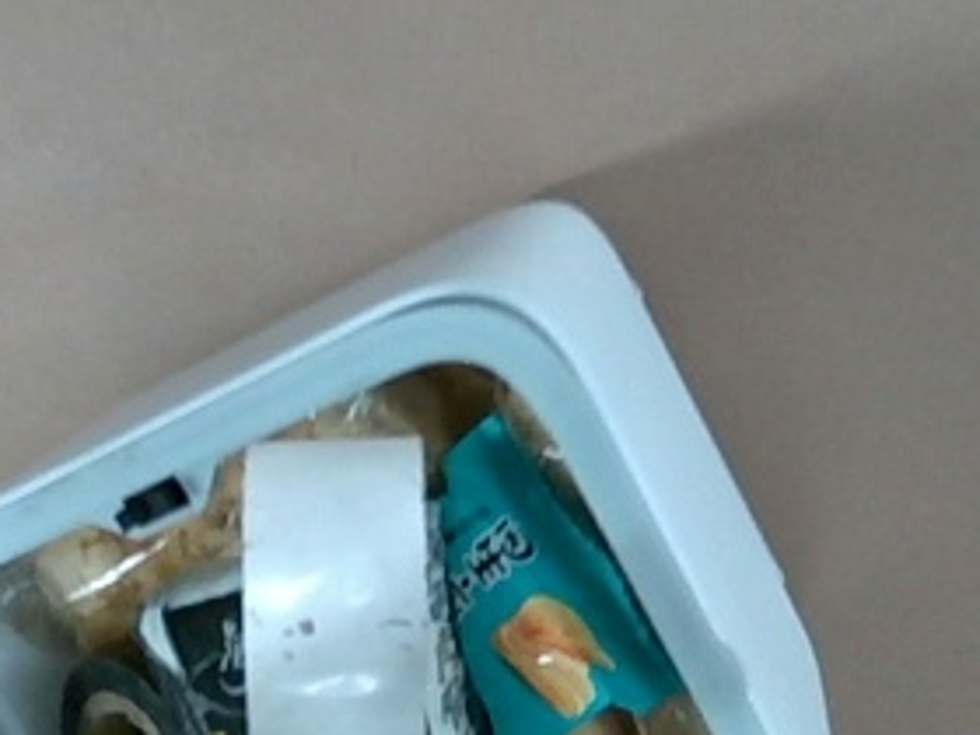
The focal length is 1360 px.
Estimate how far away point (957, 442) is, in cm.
31.7
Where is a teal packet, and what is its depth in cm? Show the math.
Pixel: (554, 642)
Edge pixels: (466, 434), (587, 718)
Size in pixels = sqrt((587 - 466)^2 + (718 - 434)^2) = 309 px
True size: about 5.5 cm
Distance = focal length * true size / size in pixels = 1360 * 5.5 / 309 = 24.2 cm
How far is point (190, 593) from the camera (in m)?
0.248
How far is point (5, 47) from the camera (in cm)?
32.8
